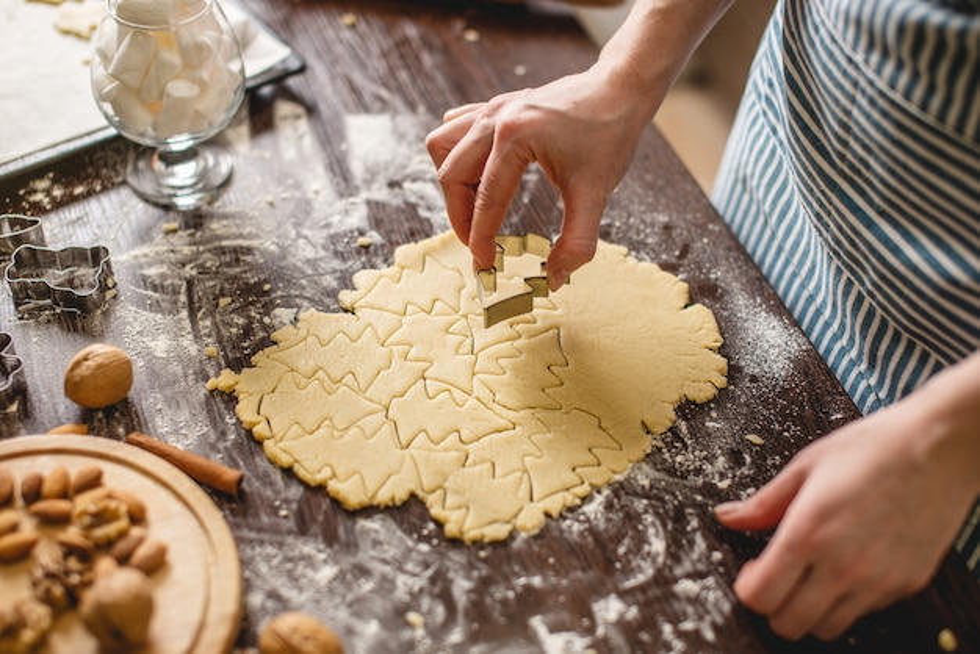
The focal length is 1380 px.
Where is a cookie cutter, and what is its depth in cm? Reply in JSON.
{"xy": [525, 290], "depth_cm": 88.4}
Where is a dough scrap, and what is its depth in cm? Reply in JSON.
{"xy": [481, 388], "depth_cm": 84.5}
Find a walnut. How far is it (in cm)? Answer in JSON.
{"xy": [60, 574], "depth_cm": 70.6}
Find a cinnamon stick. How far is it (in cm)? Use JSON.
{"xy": [191, 463], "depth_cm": 78.1}
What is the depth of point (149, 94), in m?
0.885
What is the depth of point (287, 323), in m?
0.878
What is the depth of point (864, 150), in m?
0.819
